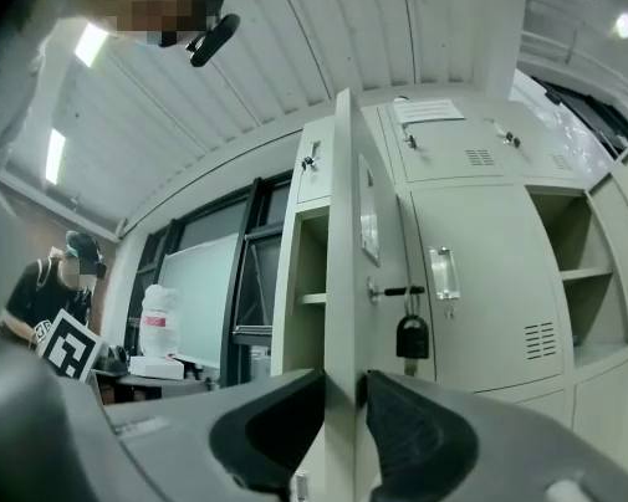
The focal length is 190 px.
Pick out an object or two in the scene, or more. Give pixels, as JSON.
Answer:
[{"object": "padlock", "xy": [413, 334]}]

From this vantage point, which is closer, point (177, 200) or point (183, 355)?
point (183, 355)

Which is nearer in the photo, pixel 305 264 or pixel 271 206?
pixel 305 264

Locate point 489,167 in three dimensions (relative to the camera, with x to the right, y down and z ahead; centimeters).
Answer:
(41.6, -22.7, 33.2)

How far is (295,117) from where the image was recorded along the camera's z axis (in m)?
1.60

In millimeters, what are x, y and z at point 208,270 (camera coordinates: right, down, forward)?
(-1092, 174, 1856)

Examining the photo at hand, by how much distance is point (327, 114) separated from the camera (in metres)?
1.46

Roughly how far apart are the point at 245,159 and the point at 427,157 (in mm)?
1806

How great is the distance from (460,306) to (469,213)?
0.659 feet

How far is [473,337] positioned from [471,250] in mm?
163

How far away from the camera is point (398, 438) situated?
5.4 centimetres

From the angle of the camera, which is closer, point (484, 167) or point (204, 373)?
point (484, 167)

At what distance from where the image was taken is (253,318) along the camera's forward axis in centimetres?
147.5

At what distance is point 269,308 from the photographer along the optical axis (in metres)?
1.52

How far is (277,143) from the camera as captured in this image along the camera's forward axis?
5.455 ft

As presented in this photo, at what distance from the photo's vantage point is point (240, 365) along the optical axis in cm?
129.1

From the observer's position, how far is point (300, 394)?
0.253ft

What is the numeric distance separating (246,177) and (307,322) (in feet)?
6.43
